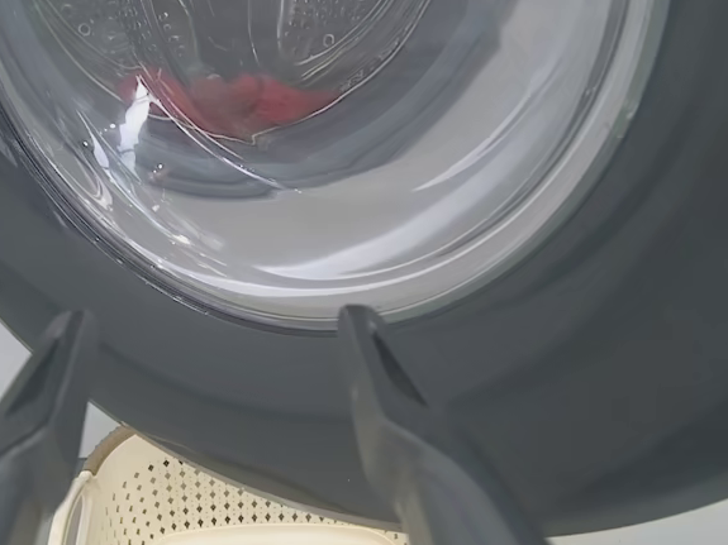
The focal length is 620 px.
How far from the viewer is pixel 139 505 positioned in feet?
1.517

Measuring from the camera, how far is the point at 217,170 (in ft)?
1.286

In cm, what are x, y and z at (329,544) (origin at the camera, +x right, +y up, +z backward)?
(-2.9, -22.4, -53.0)

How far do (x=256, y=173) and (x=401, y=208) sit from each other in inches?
4.02

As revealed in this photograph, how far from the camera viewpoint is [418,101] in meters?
0.396

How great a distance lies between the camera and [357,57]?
0.396m

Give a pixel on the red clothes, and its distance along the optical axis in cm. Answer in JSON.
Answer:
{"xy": [237, 105], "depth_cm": 39.8}

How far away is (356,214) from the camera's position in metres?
0.432

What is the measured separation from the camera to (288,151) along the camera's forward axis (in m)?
0.404

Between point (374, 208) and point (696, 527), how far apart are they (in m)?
0.425

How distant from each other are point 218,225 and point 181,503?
237 mm

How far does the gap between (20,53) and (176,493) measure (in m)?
0.351

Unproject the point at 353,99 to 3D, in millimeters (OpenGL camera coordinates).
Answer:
(-5, 113, -406)

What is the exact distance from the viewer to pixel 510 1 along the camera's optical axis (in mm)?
366

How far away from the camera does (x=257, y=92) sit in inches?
15.72
